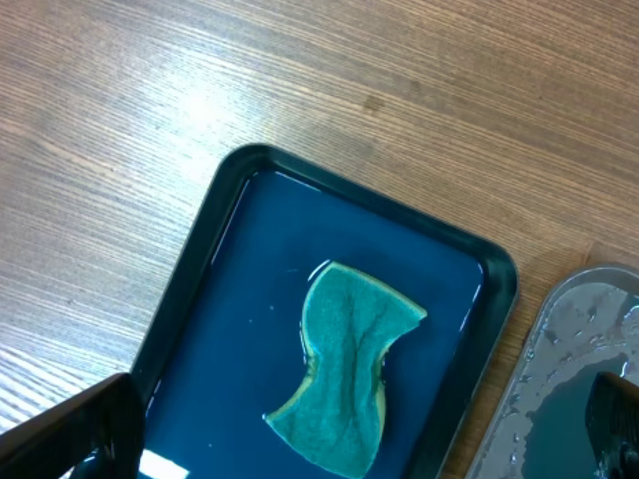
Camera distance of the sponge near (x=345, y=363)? 0.262 m
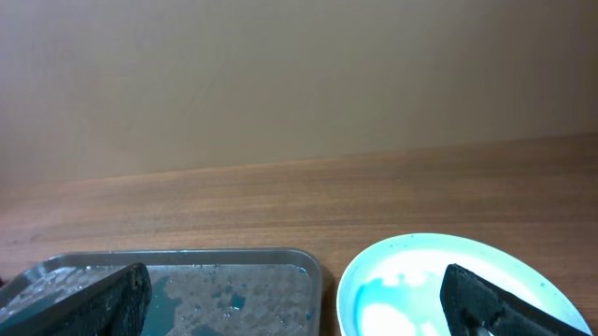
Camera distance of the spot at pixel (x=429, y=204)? 0.432 m
